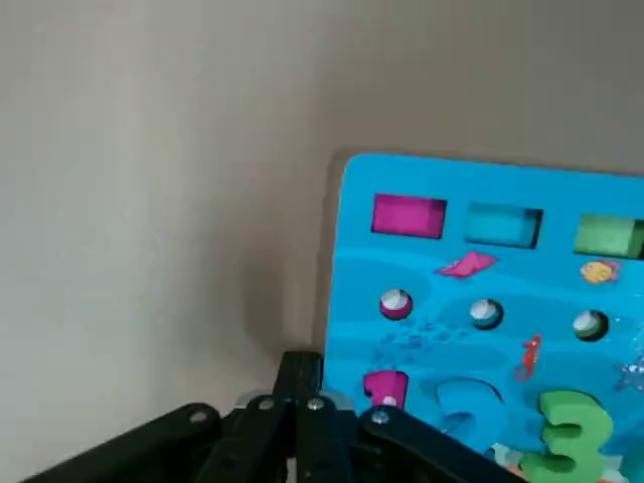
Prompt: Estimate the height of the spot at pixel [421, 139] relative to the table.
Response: It's 0 cm up.

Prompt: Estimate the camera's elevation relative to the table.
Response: The camera is at 14 cm.

